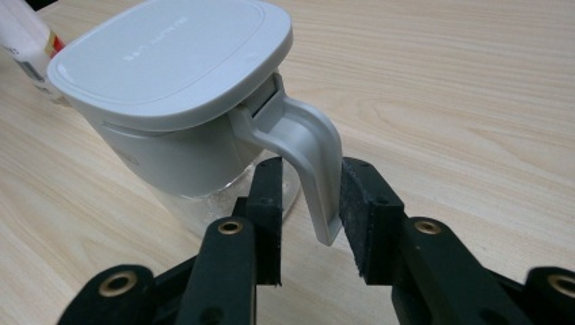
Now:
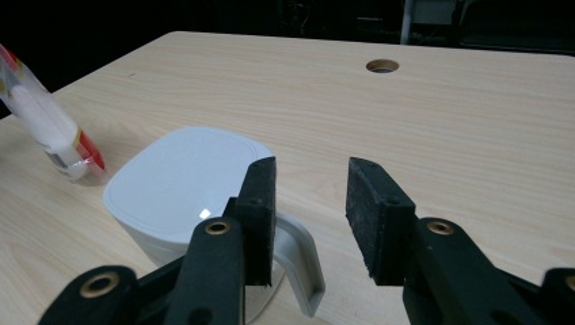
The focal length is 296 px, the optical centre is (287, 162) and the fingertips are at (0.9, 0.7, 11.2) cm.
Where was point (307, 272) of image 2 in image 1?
[327, 190]
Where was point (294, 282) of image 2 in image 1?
[313, 200]
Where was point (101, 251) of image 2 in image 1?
[87, 174]
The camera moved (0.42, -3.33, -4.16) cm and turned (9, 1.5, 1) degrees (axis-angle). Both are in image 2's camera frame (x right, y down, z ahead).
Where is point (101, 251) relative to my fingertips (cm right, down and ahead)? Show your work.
Same point in image 1: (87, 174)
Lens distortion: small
With the camera's turn undone = (87, 174) rotated by (-9, -1.5, -1) degrees = (72, 226)
Shift in x = 72 - 101 = -29 px
Pixels from centre = 72 - 287 = -215 px
Depth = (focal length * move right - pixels from centre * move ahead) / shift = (296 * 0.42 - (-215) * (-4.16)) / (-29) = (124.32 - 894.4) / (-29) = -770.08 / (-29) = 26.6 cm
Right of the camera: about -16.9 cm
Down from the camera: about 8.1 cm
From the fingertips = (right, down, depth) - fingertips = (-16.9, 8.1, 26.6) - (0.9, 0.7, 11.2) = (-17.8, 7.4, 15.4) cm
Between the fingers? no
